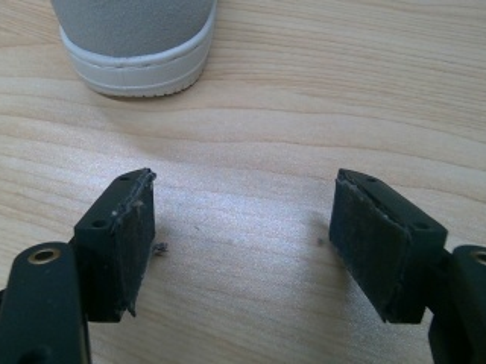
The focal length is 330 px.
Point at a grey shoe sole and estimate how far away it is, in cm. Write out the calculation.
Pixel: (160, 73)
Opposite edges: (75, 67), (208, 47)
Size in the image = √((208 − 75)² + (67 − 47)²) = 134 px
Physical size ≈ 5.1 cm
Depth = focal length × physical size ÷ size in the image = 330 × 5.1 ÷ 134 = 12.6 cm
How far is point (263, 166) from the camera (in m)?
0.119
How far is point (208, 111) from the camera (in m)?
0.132
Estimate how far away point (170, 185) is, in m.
0.115
